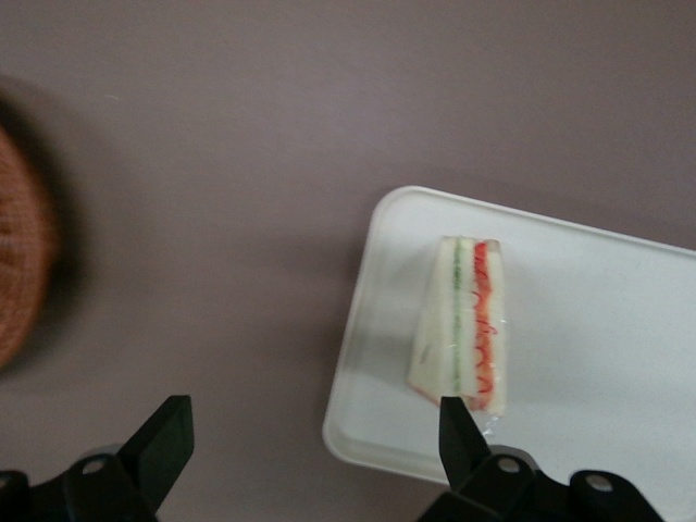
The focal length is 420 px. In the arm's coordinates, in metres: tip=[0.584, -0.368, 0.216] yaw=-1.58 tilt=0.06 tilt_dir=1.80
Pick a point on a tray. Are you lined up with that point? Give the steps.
Tray: pixel (609, 327)
Going straight down, the gripper lands at: (350, 281)
Error right in the picture: about 0.229 m
Error up in the picture: about -0.043 m
Picture right, in the arm's axes = (cos(yaw), sin(yaw)) = (cos(-1.58), sin(-1.58)) = (-0.009, -1.000)
Picture up, in the arm's axes = (-sin(yaw), cos(yaw)) = (1.000, -0.009)
Move = error right * picture right + error up * picture up = 0.229 * (-0.009, -1.000) + (-0.043) * (1.000, -0.009) = (-0.045, -0.229) m
New position = tip + move = (0.584, -0.368) + (-0.045, -0.229) = (0.539, -0.597) m
Distance to move = sqrt((-0.045)^2 + (-0.229)^2) = 0.233 m
Lined up (within 0.02 m)? 0.233 >= 0.02, so no
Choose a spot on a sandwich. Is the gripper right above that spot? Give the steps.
Sandwich: pixel (467, 327)
Going straight down, the gripper lands at: (350, 281)
Error right in the picture: about 0.089 m
Error up in the picture: about -0.020 m
Picture right, in the arm's axes = (cos(yaw), sin(yaw)) = (cos(-1.58), sin(-1.58)) = (-0.009, -1.000)
Picture up, in the arm's axes = (-sin(yaw), cos(yaw)) = (1.000, -0.009)
Move = error right * picture right + error up * picture up = 0.089 * (-0.009, -1.000) + (-0.020) * (1.000, -0.009) = (-0.021, -0.089) m
New position = tip + move = (0.584, -0.368) + (-0.021, -0.089) = (0.563, -0.457) m
Distance to move = sqrt((-0.021)^2 + (-0.089)^2) = 0.091 m
Lined up (within 0.02 m)? 0.091 >= 0.02, so no
